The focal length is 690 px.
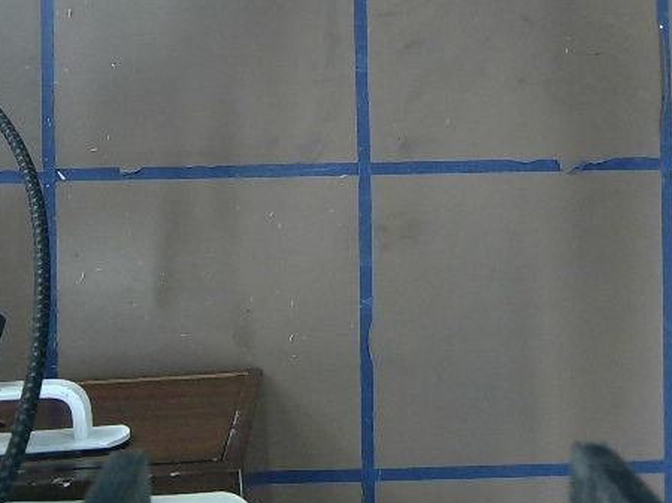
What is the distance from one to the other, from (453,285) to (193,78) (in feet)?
0.850

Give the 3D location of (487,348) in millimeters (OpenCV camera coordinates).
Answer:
(118, 75, 553)

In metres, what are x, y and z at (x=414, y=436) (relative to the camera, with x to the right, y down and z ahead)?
(0.061, 0.144, 0.553)

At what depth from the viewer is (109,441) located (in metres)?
0.399

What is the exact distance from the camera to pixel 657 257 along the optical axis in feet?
1.827

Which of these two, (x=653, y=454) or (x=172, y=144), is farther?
(x=653, y=454)

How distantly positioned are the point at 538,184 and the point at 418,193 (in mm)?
94

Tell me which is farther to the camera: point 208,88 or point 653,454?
point 653,454

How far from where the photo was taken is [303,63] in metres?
0.532

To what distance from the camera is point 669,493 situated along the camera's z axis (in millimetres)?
568

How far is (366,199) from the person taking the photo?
1.775 ft

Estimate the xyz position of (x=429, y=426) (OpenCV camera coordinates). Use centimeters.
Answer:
(7.2, 13.6, 55.3)

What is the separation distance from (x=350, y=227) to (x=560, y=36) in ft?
0.731

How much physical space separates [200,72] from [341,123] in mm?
116

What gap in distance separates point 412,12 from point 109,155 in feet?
0.856

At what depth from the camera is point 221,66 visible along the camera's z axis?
0.529 meters

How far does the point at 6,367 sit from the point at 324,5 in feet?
1.229

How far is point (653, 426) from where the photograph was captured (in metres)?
0.563

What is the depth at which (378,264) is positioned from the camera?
0.544 metres

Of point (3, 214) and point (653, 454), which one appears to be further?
point (653, 454)

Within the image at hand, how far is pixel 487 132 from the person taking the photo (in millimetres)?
544
